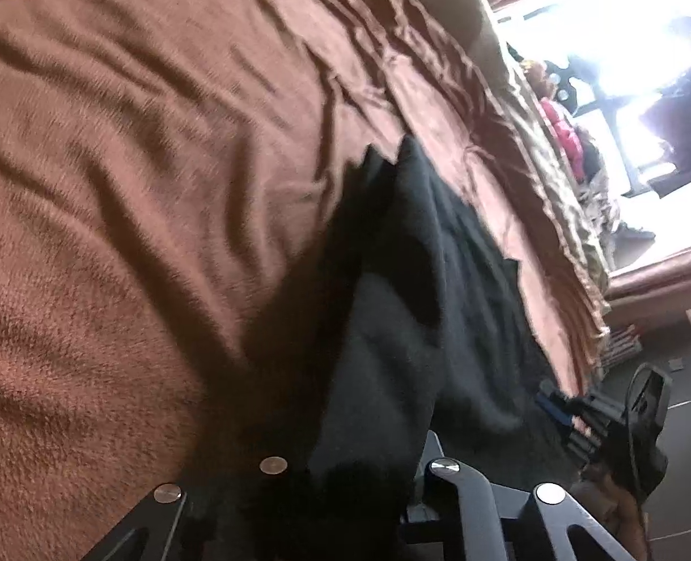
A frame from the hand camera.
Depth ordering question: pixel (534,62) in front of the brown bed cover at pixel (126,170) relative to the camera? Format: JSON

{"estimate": false}

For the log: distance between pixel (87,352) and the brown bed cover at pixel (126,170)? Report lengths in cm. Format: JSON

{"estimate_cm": 7.3}

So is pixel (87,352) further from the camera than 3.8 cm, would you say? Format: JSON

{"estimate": true}

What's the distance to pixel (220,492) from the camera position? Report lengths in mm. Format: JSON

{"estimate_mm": 69}

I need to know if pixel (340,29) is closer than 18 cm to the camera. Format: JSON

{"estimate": false}

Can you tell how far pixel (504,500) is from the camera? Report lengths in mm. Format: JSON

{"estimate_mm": 67}

